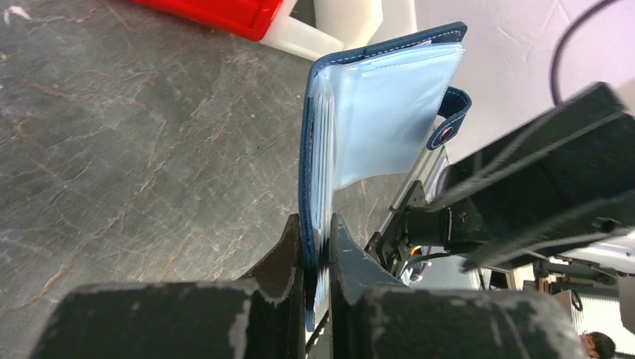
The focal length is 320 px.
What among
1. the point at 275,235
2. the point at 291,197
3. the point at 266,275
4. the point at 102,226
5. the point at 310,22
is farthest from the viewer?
the point at 310,22

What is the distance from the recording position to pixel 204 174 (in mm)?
249

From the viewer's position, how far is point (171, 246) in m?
0.225

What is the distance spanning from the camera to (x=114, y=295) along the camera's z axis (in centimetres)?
3.5

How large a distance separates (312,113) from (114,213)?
0.155 meters

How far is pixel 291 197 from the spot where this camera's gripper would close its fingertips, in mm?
180

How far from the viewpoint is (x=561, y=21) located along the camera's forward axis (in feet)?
1.745

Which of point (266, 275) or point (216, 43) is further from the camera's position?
point (216, 43)

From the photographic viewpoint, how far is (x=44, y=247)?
0.170 meters

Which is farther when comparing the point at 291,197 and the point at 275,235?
the point at 291,197

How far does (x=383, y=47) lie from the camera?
134 mm

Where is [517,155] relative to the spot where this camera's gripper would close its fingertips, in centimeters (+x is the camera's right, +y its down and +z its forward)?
(11.3, -3.3, 3.5)

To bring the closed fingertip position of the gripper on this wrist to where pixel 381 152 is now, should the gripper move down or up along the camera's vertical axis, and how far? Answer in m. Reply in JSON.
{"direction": "up", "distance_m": 0.034}

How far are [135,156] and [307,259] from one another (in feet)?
0.551

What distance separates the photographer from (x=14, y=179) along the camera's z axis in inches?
6.40

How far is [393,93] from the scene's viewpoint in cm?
15.4

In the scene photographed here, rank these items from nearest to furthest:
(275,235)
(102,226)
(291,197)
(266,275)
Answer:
(266,275) < (102,226) < (275,235) < (291,197)

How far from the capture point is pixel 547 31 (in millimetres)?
547

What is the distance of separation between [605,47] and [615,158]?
495mm

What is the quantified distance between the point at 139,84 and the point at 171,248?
114mm

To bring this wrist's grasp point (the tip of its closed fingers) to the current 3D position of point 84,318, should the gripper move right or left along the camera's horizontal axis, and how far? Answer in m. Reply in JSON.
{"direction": "left", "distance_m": 0.023}

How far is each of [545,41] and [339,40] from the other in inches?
16.95

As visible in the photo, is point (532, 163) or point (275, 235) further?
point (275, 235)

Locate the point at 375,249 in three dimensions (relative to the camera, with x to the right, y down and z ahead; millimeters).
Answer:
(74, 97, 454)

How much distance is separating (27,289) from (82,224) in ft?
0.126

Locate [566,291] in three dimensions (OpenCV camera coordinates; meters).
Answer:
(2.283, 1.041, 3.001)

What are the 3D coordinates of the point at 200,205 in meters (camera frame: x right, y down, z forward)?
(-0.093, 0.019, 0.245)
